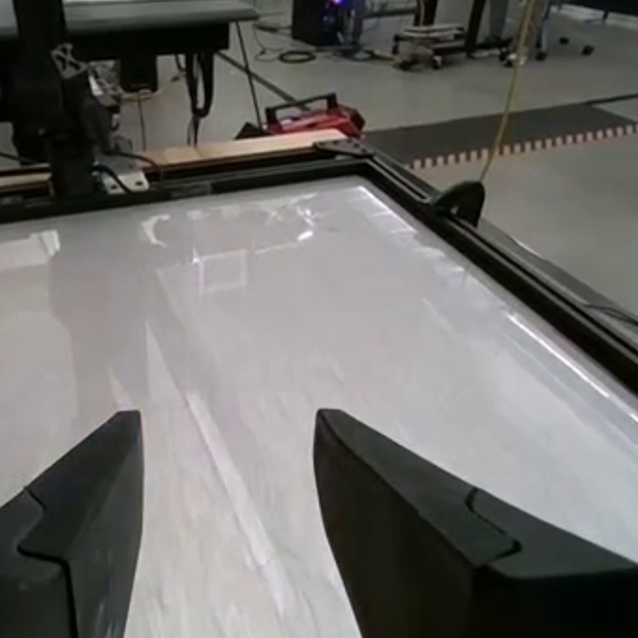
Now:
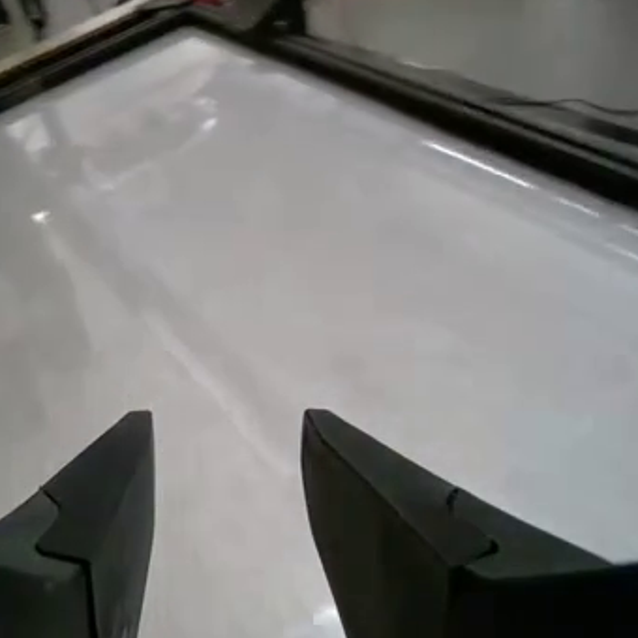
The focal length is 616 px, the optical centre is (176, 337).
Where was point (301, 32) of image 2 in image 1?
[471, 221]
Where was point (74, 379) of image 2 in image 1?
[198, 503]
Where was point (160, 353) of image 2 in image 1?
[289, 507]
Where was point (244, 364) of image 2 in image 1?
hidden
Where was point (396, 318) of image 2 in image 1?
hidden
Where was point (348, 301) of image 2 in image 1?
hidden
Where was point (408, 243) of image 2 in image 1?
[558, 480]
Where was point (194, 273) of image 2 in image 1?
hidden
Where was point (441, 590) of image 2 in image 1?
on the gripper
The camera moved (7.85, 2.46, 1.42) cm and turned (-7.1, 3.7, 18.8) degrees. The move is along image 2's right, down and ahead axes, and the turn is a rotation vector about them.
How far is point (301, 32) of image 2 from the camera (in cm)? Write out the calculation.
In image 1: (471, 221)
Lens distortion: small
Without the rotation = (471, 221) rotated by (7.1, -3.7, -18.8) degrees = (369, 60)
Shift in x = 369 - 301 = 68 px
Pixels from centre = 369 - 176 = 193 px
Depth = (focal length * move right - pixels from centre * move ahead) / shift = (616 * 7.85 - 193 * 1.42) / 68 = (4835.6 - 274.06) / 68 = 4561.54 / 68 = 67.1 cm
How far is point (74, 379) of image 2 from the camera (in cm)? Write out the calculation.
In image 1: (198, 503)
Lens distortion: small
Without the rotation = (198, 503) rotated by (7.1, -3.7, -18.8) degrees = (198, 415)
Shift in x = 198 - 74 = 124 px
Pixels from centre = 198 - 176 = 22 px
Depth = (focal length * move right - pixels from centre * move ahead) / shift = (616 * 7.85 - 22 * 1.42) / 124 = (4835.6 - 31.24) / 124 = 4804.36 / 124 = 38.7 cm
